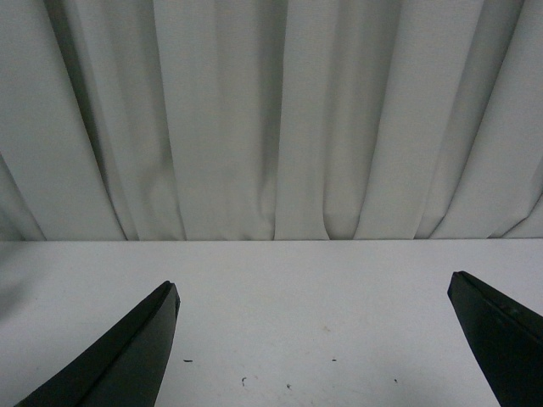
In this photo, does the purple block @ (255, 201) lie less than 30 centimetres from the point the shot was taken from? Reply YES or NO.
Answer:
This image doesn't seem to have a purple block in it.
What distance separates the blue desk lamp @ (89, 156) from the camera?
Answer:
No blue desk lamp in view, so I can't say.
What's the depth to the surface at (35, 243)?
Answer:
55.0 centimetres
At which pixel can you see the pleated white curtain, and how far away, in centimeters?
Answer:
(255, 119), 42.0 centimetres
